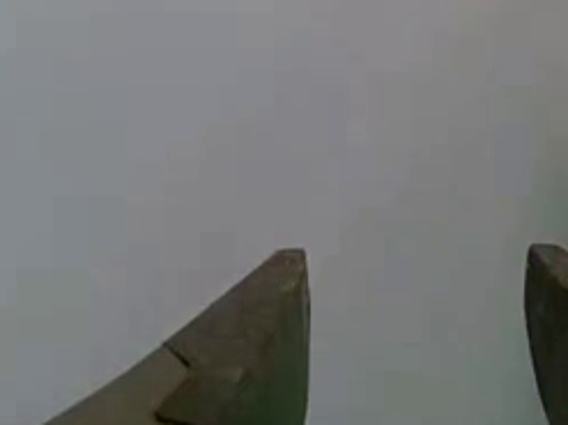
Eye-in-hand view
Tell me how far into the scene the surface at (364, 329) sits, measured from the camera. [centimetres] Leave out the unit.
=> 19.8
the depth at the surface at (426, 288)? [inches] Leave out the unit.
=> 8.2
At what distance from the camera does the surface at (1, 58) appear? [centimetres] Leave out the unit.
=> 23.6
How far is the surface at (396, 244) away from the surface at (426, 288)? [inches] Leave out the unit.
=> 0.6
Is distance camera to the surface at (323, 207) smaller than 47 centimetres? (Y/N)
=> Y.
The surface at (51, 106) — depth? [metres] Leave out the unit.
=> 0.228
